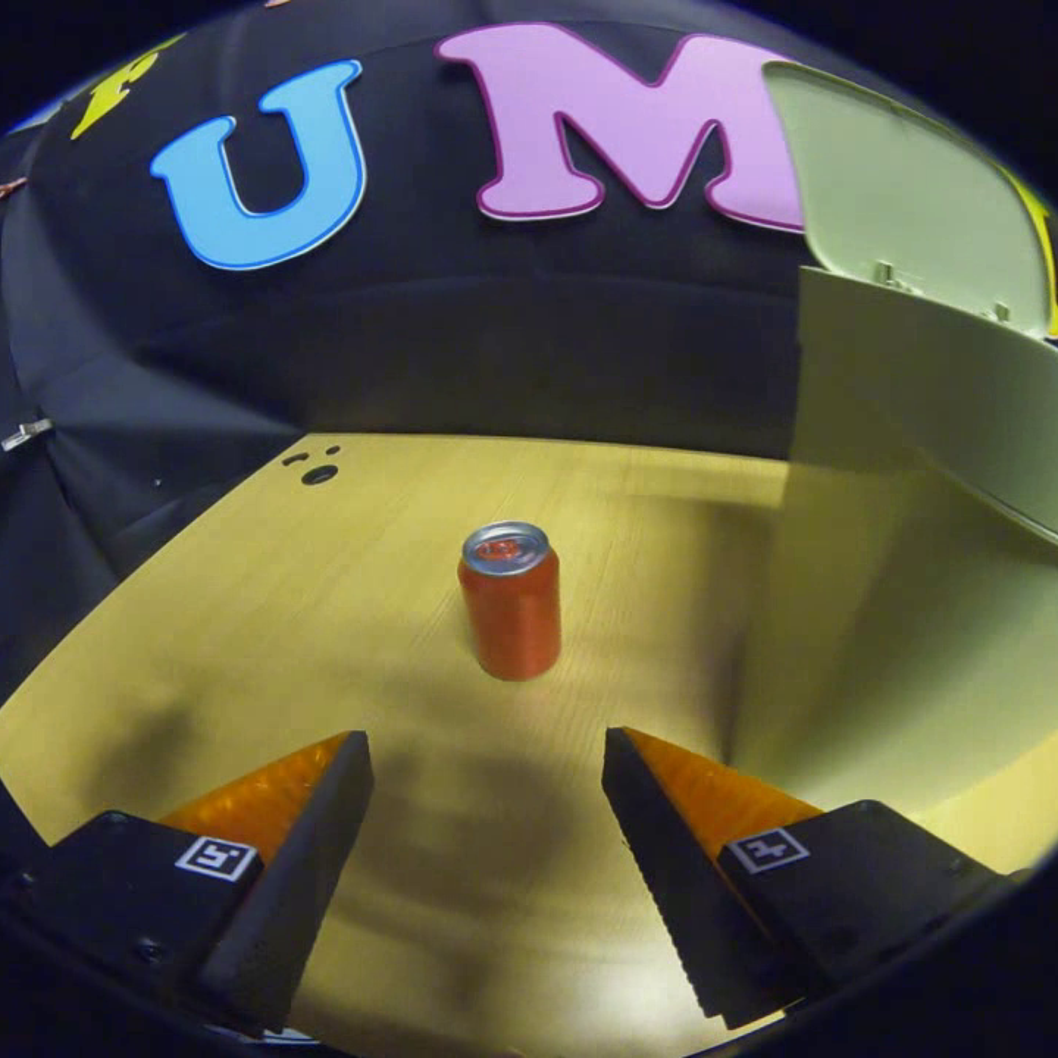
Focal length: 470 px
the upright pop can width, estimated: 5.8 cm
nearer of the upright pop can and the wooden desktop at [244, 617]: The upright pop can
